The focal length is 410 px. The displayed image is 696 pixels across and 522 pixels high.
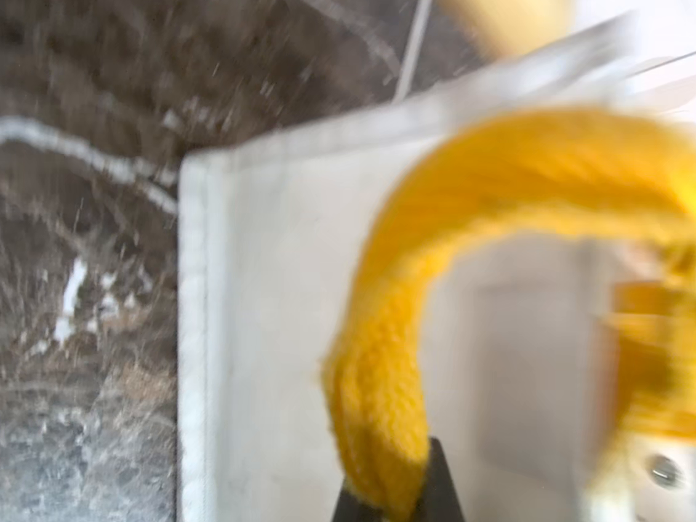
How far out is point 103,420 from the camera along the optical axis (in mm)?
244

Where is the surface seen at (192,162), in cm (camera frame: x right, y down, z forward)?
(-9.3, -5.7, 25.9)

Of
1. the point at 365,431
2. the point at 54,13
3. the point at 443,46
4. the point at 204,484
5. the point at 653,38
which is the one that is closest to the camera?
the point at 365,431

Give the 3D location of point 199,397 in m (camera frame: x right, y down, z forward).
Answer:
(-0.087, 0.075, 0.267)

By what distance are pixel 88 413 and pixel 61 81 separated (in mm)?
164

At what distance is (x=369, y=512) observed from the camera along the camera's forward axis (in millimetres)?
74

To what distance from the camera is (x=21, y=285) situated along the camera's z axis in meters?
0.224

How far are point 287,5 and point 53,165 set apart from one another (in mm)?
185

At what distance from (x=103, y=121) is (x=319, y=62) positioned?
15.5 cm

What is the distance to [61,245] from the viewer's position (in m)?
0.232

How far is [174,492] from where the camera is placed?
26.4cm

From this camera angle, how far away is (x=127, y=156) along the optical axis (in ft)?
0.813

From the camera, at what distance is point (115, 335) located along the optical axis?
24.6 centimetres

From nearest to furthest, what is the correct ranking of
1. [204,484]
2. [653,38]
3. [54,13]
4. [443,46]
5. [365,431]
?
[365,431], [54,13], [204,484], [443,46], [653,38]

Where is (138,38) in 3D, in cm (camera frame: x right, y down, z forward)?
(-12.2, -12.4, 25.0)

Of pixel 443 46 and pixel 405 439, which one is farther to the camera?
pixel 443 46

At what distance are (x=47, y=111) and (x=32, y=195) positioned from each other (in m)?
0.042

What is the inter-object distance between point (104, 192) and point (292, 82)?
143mm

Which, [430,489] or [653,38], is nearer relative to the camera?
[430,489]

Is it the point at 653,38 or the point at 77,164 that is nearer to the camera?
the point at 77,164

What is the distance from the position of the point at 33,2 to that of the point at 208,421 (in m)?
0.232

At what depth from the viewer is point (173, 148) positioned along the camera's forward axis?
0.856 feet

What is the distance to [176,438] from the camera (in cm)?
26.5
